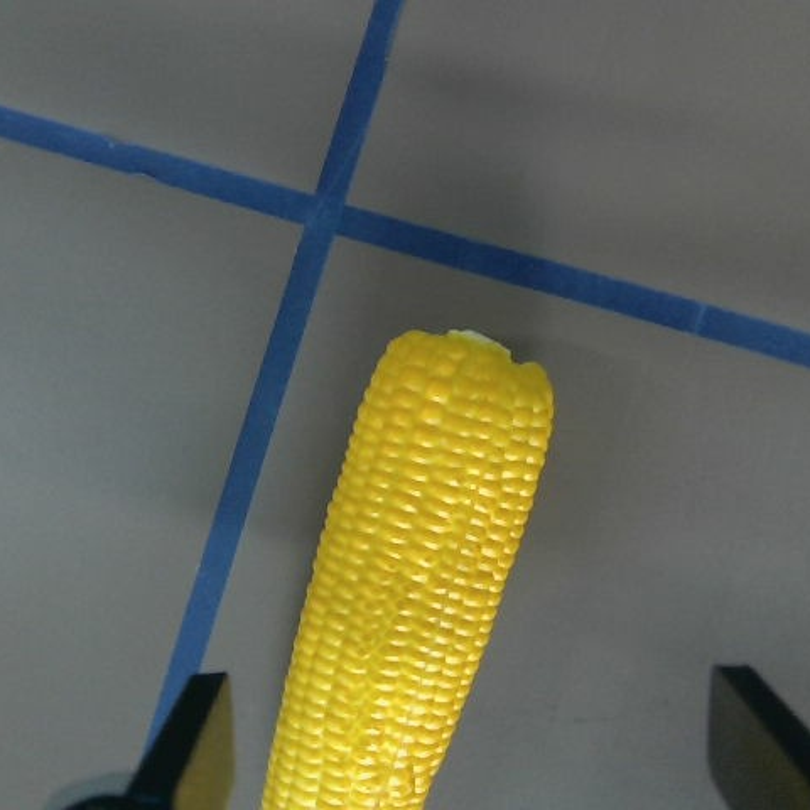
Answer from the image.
[INFO] lateral gap from the gripper to the corn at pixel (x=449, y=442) (mm): left 1
[INFO] Up/down to aim the jaws at the corn (camera frame): up
[INFO] TCP approach offset of the corn (mm): 35
